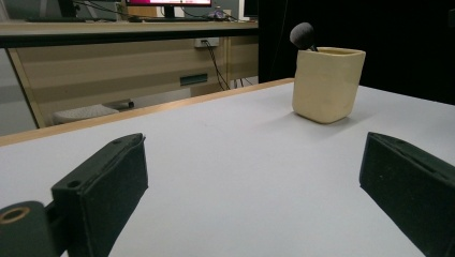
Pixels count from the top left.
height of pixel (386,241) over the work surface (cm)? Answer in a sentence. Its height is 0.0 cm.
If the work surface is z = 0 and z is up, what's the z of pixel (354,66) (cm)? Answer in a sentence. It's 9.2 cm up.
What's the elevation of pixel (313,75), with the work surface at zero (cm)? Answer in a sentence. It's 7.7 cm up.
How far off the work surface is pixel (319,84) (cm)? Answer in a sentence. It's 6.5 cm up.
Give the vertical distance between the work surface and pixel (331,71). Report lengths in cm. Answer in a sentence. Its height is 8.7 cm.
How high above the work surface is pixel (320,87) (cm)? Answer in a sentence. Its height is 6.1 cm.
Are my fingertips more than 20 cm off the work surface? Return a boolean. false
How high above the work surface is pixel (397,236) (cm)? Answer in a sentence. It's 0.0 cm up.
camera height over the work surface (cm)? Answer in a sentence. It's 15.7 cm up.
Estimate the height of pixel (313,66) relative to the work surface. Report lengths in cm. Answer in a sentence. It's 9.0 cm up.
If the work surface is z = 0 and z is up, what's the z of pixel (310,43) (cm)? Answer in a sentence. It's 12.1 cm up.
